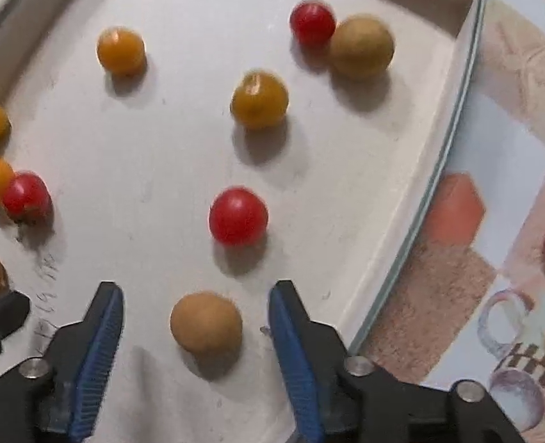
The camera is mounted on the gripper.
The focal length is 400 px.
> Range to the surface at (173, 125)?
~160 mm
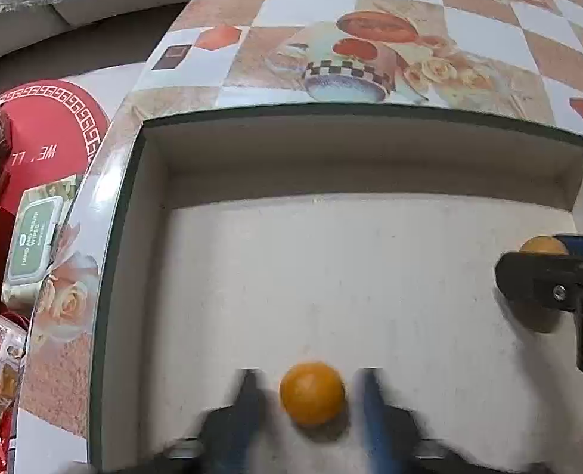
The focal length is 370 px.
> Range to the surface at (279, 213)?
~156 mm
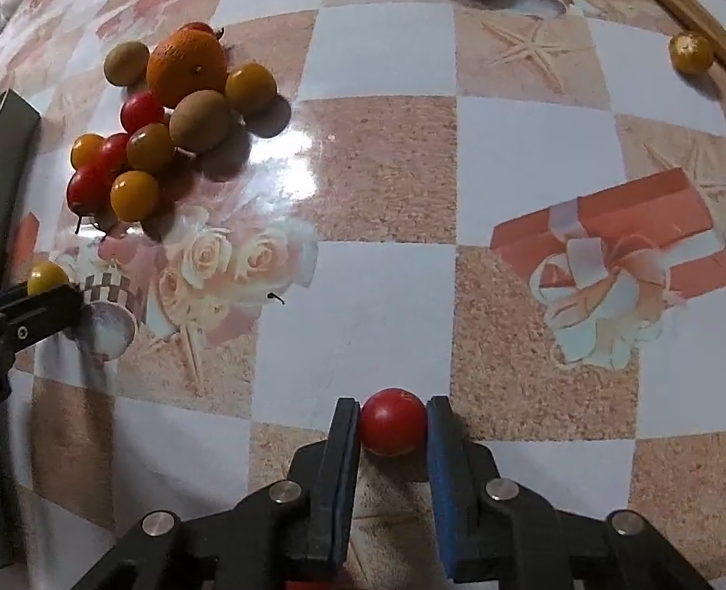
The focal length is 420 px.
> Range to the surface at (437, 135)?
~148 mm
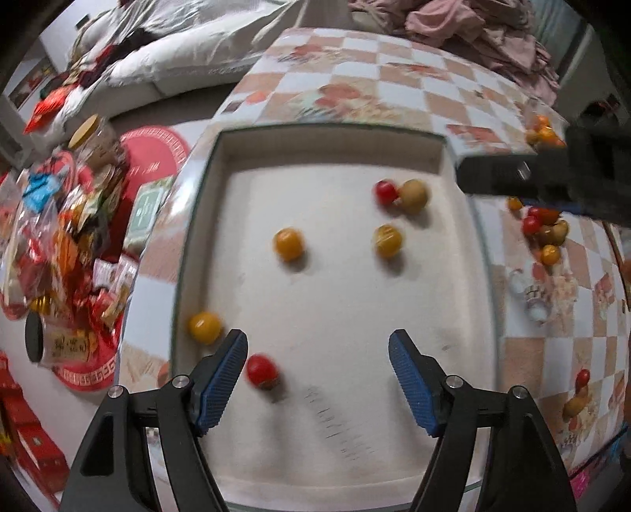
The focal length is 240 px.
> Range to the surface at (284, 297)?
~165 mm
